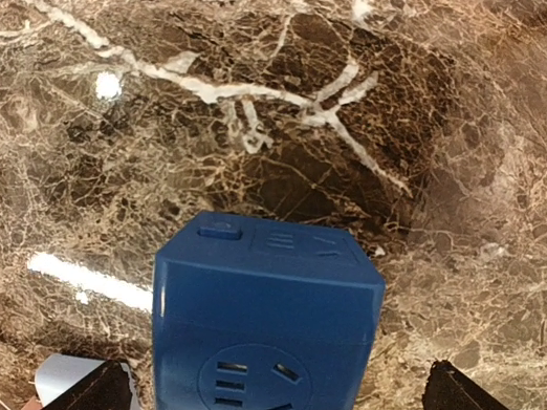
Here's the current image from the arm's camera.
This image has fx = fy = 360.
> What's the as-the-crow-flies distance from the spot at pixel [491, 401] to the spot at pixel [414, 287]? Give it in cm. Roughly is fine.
Around 8 centimetres.
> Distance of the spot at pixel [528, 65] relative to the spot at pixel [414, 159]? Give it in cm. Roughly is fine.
Around 8 centimetres.
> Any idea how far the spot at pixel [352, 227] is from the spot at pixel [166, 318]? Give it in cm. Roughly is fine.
Around 8 centimetres.
